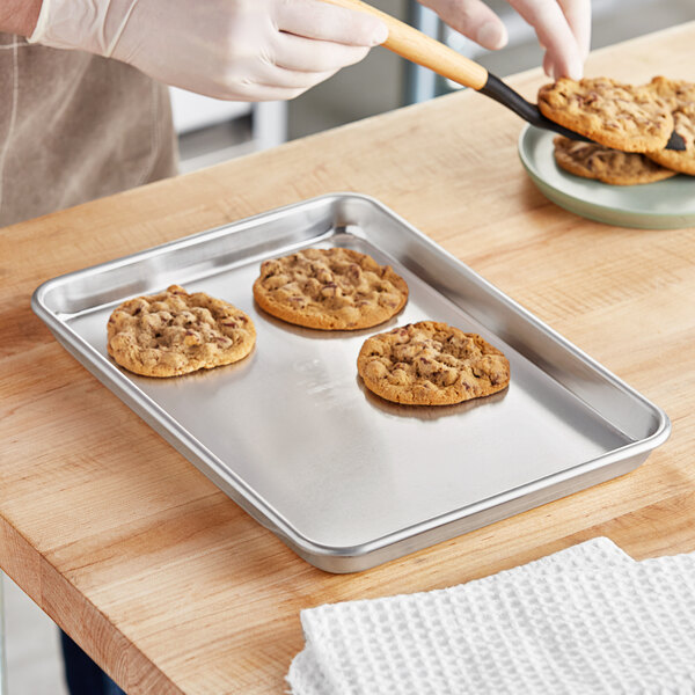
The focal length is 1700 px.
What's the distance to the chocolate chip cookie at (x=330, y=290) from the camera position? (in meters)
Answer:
~0.814 m
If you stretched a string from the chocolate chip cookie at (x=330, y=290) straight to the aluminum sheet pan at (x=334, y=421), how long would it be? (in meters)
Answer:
~0.091 m
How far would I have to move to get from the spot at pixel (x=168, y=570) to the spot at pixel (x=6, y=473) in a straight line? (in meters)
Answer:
~0.093 m
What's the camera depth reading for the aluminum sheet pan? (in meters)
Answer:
~0.746 m
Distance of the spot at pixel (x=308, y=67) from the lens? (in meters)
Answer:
~0.807 m
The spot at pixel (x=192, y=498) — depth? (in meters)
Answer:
~0.705 m
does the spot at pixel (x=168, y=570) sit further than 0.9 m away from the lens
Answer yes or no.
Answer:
No
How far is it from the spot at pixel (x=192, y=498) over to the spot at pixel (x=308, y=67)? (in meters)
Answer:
~0.226 m
